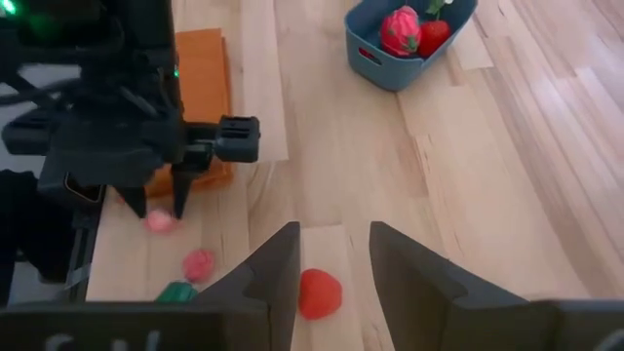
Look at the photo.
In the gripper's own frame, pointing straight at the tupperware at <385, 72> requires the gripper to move up.
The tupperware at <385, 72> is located 29.4 centimetres from the end effector's fingertips.
